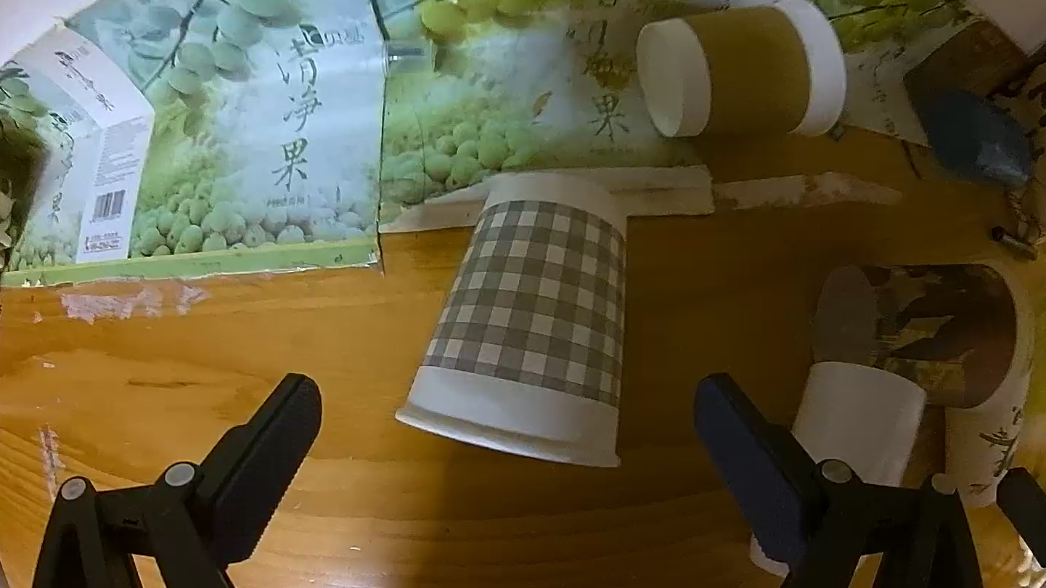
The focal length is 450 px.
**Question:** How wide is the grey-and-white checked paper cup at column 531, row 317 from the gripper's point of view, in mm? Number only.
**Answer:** 54

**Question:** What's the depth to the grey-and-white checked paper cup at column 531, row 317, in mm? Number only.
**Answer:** 115

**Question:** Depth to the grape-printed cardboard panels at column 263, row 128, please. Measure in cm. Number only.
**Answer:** 19.5

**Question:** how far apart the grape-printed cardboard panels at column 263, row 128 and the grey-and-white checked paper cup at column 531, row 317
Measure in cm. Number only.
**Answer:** 17.1

